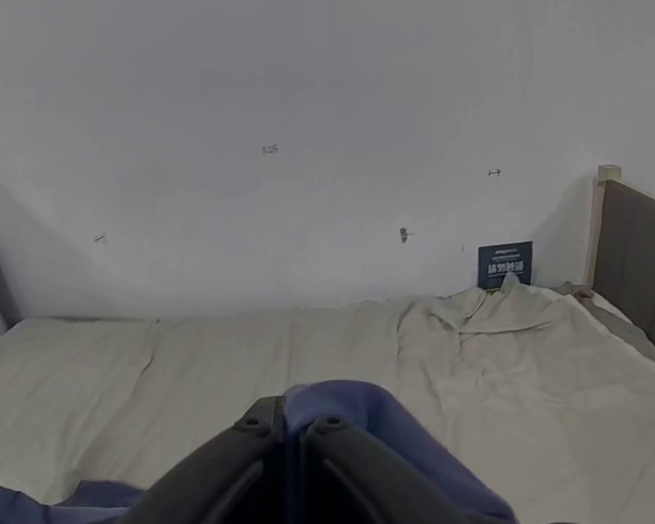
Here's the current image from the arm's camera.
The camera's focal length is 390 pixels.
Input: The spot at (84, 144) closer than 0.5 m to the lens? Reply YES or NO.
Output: NO.
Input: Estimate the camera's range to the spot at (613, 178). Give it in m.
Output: 0.875
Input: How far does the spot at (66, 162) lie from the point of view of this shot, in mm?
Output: 1044
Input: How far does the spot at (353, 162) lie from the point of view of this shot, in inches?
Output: 39.7
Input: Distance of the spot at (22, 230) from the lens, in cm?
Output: 116.1
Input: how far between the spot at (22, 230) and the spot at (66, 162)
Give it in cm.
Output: 39.0
